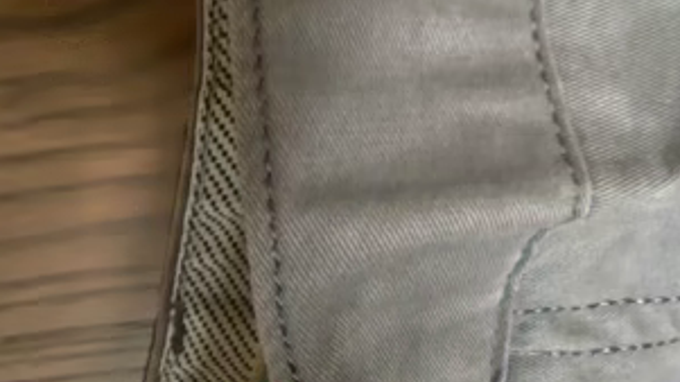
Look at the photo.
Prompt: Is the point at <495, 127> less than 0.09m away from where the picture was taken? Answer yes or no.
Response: no

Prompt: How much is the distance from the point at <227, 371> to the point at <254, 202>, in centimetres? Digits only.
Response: 3.6

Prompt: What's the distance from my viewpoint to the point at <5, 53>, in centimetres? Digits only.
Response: 12.1

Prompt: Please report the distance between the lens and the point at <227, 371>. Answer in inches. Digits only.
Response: 5.7

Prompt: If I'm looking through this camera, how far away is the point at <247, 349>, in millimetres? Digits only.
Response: 142

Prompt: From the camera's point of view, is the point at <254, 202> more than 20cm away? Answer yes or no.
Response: no

